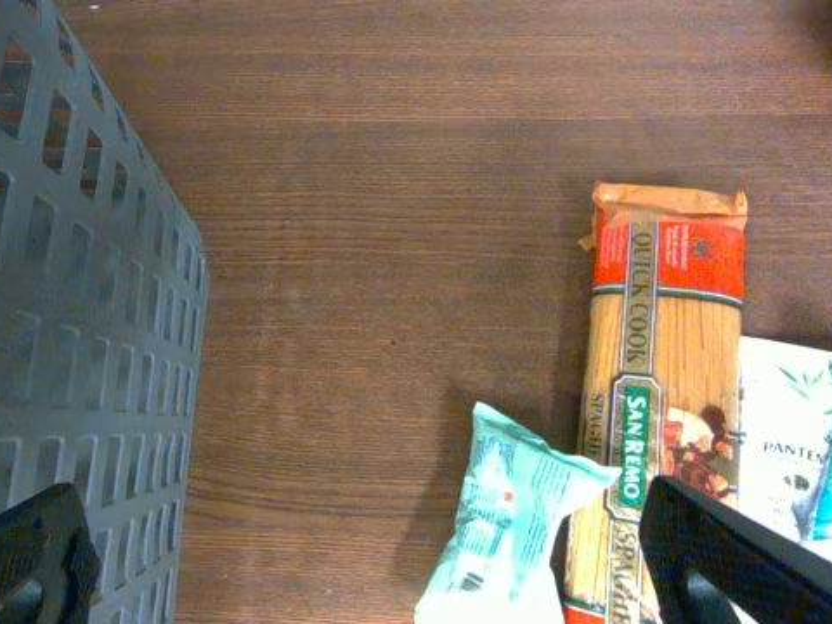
gripper advance needed to reach the mint packet at 529,484 (mm): 165
the grey slatted crate at 44,397 fingertip range (mm): 134
lateral gap from the gripper to the mint packet at 529,484 (mm; count left as positive): -89
